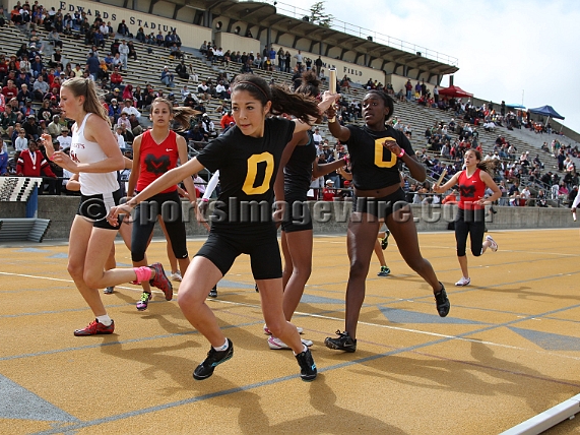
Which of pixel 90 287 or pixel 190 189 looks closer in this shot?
pixel 90 287

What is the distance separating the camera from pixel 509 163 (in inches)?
1594

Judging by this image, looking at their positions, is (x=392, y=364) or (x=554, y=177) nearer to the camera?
(x=392, y=364)

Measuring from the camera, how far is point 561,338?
5.70 metres

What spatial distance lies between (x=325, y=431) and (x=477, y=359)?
2.05 meters

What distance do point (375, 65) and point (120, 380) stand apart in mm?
48813

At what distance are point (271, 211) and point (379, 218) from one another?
146 cm

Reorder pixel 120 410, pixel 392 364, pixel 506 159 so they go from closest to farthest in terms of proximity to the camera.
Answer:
pixel 120 410, pixel 392 364, pixel 506 159

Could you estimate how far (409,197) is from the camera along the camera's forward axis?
25.6 m

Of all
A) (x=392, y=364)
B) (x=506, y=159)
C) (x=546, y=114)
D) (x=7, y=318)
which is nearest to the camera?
(x=392, y=364)

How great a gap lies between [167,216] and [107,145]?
1798mm

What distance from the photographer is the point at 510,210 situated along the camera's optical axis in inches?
1226

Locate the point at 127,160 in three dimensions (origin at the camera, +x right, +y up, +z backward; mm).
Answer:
(-1631, 576, -6144)

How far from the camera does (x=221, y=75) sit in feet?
91.0

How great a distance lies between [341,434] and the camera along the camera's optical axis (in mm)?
3272

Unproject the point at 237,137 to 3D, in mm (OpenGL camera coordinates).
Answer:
(-340, 513, -3945)

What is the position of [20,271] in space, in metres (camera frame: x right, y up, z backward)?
(-4.13, -0.83, -9.38)

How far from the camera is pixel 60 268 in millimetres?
9855

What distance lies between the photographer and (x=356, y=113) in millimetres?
32996

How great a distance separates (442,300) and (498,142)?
1616 inches

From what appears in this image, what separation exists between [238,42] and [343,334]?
35.5 meters

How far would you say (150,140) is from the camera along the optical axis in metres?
6.79

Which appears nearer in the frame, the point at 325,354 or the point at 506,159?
the point at 325,354
